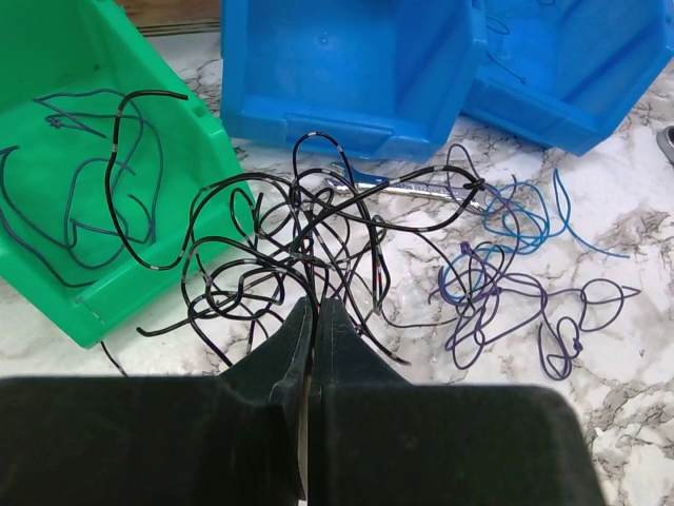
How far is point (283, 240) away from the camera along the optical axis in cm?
29.0

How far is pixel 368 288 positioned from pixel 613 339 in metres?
0.21

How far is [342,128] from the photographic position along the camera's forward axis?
0.893ft

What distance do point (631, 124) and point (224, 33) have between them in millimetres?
426

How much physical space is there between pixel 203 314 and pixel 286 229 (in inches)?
3.23

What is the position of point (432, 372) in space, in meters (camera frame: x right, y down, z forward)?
(0.064, 0.079, 0.286)

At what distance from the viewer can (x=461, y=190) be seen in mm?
342

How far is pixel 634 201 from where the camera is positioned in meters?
0.39

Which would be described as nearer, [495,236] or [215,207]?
[215,207]

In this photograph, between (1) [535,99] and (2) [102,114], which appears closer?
(2) [102,114]

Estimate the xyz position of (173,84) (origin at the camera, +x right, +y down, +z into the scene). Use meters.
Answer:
(-0.089, -0.092, 0.218)

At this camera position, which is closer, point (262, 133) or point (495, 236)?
point (262, 133)

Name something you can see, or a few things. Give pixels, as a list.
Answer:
- black cables (308, 252)
- blue cables (471, 276)

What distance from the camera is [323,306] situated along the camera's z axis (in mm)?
131

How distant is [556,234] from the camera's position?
353mm

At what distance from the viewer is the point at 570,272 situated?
1.132 feet

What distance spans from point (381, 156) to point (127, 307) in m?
0.19

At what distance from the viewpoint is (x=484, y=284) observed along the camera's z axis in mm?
319
